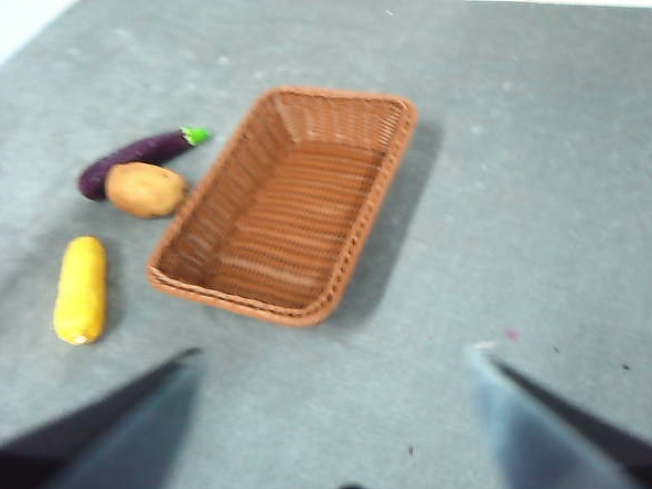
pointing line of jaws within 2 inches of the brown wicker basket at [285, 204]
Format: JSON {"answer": false}
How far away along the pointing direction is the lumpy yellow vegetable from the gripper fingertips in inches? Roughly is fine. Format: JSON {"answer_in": 13}
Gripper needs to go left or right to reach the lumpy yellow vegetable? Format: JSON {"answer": "left"}
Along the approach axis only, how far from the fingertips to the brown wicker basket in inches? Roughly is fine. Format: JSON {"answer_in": 17}
